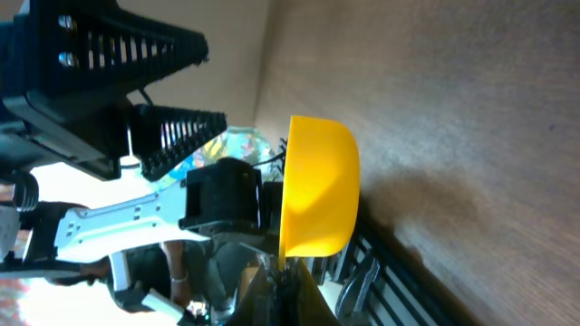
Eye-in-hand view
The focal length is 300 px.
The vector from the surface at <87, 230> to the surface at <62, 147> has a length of 0.235 m.
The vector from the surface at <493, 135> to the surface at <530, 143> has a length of 0.022 m.
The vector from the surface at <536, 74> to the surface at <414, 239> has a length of 0.141 m.
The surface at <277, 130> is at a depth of 0.638 m.
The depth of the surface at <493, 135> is 0.182 m.
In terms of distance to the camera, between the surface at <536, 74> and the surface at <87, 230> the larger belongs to the surface at <87, 230>.
